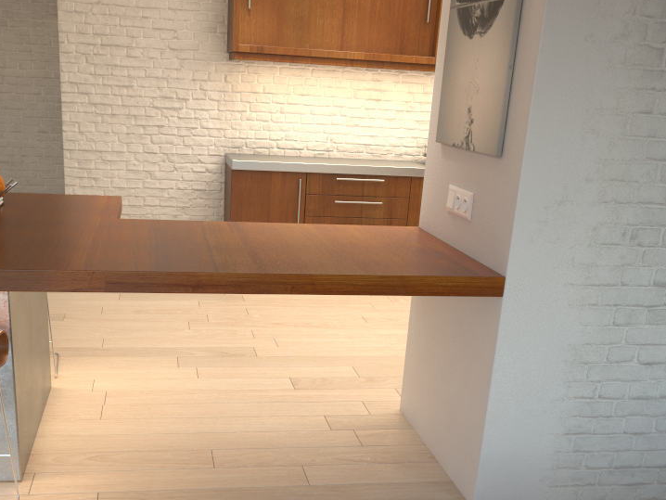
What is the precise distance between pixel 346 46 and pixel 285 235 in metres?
3.64

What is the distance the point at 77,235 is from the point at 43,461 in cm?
94

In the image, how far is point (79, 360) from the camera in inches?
173

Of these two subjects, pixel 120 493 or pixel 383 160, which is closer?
pixel 120 493

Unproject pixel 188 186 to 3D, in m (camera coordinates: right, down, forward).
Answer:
(-1.23, -0.53, 7.02)

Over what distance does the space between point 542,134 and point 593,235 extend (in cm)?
41

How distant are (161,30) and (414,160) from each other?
239 centimetres

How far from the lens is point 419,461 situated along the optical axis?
11.3 feet

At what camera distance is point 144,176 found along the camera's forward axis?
6922 millimetres

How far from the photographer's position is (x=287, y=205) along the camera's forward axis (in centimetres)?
662

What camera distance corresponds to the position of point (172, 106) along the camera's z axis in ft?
22.5

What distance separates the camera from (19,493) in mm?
2903

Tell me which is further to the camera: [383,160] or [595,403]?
[383,160]

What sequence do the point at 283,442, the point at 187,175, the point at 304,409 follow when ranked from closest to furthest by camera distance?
the point at 283,442, the point at 304,409, the point at 187,175

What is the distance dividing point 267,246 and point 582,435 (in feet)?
4.64

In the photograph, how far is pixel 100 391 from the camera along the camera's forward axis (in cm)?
396

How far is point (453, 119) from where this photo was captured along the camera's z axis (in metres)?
3.39

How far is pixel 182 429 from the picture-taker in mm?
3576

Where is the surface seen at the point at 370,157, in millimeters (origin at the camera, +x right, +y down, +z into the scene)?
(325, -795, 7302)

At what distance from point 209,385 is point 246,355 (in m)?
0.54

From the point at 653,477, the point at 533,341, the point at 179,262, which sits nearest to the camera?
the point at 179,262

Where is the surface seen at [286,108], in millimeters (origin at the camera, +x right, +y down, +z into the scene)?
(-401, -1171, 7064)
